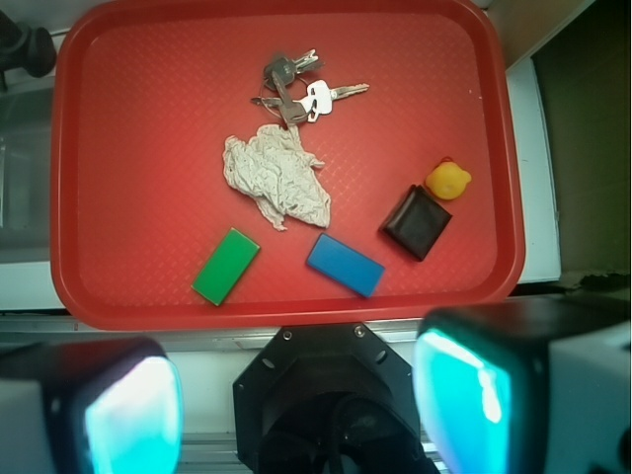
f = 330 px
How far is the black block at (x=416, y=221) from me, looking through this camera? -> Estimated at 0.271m.
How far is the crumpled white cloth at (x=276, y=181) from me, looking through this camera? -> Estimated at 0.273m.
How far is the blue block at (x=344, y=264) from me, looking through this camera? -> Estimated at 0.273m.
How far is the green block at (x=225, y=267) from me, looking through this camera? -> Estimated at 0.271m.
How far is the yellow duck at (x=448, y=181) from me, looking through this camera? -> Estimated at 0.276m.
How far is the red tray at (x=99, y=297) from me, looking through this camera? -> Estimated at 0.281m.
